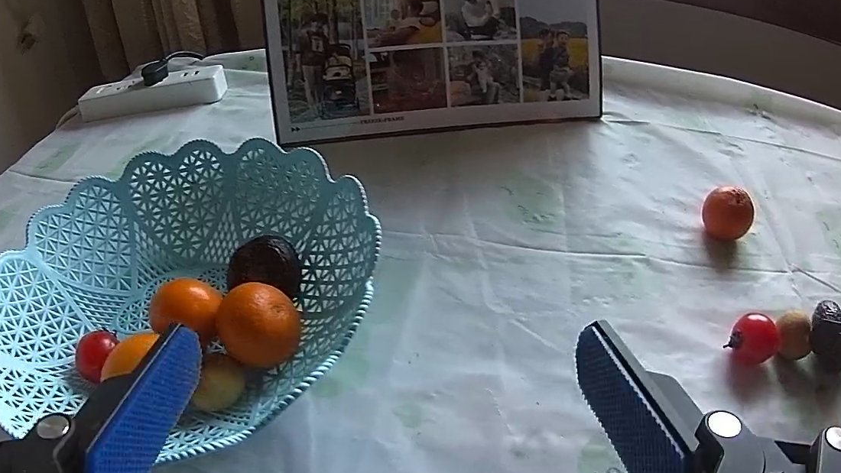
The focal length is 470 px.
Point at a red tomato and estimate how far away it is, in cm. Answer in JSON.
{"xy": [95, 357], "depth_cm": 18.7}
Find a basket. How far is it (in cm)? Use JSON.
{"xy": [99, 231], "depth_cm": 25.8}
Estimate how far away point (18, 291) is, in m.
0.20
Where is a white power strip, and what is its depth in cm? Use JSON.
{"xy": [153, 89], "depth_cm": 46.6}
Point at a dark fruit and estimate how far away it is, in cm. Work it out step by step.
Pixel: (264, 265)
Opposite edges: (229, 258), (302, 270)
Size in the image = √((302 − 229)² + (270 − 258)²) = 74 px
Physical size ≈ 3.9 cm
Distance = focal length × physical size / size in the image = 470 × 3.9 / 74 = 24.8 cm
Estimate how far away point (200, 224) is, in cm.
28.3
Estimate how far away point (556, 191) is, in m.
0.31
